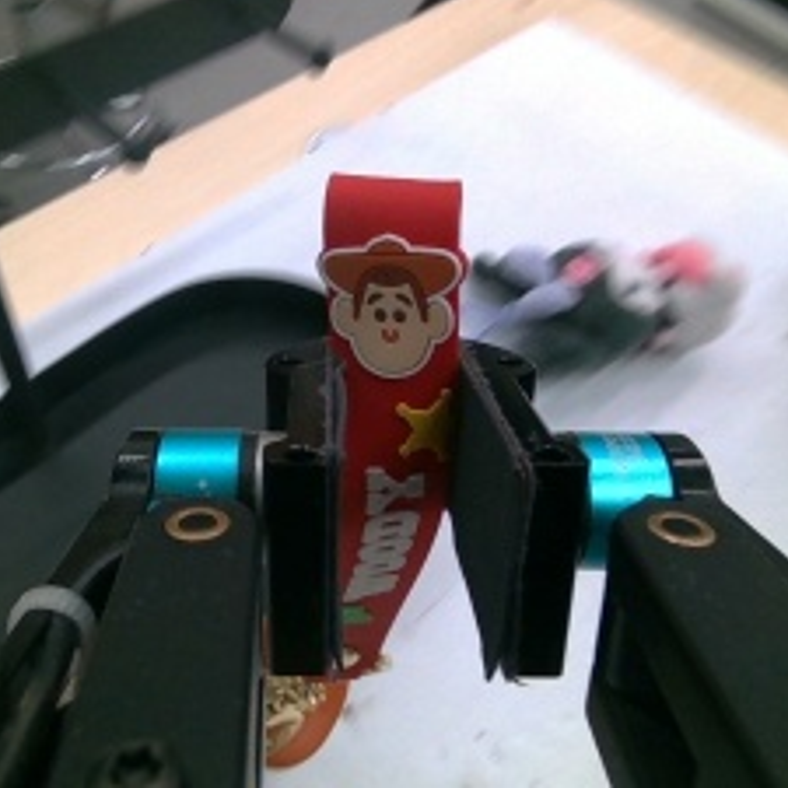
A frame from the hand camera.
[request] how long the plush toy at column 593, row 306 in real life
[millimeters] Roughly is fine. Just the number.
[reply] 124
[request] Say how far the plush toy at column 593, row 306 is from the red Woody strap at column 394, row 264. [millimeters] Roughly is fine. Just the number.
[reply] 311
